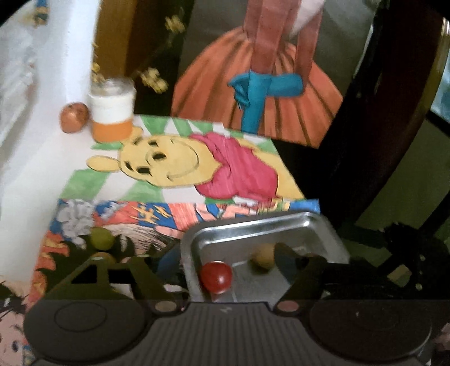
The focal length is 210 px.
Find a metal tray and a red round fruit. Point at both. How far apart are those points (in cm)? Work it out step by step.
Metal tray: at (230, 241), depth ≈ 23.9 cm
Red round fruit: at (216, 275), depth ≈ 18.3 cm
Offset in the image plane ≈ 2.4 cm
Depth offset = 23.9 − 18.3 = 5.6 cm
Total distance = √(offset in the image plane² + depth offset²) = √(2.4² + 5.6²) = 6.1 cm
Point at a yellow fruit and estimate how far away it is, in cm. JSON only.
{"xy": [102, 239], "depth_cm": 18.4}
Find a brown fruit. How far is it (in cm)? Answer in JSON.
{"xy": [74, 116], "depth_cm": 29.8}
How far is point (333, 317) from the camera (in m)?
0.049
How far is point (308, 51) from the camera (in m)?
0.518
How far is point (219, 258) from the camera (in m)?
0.220
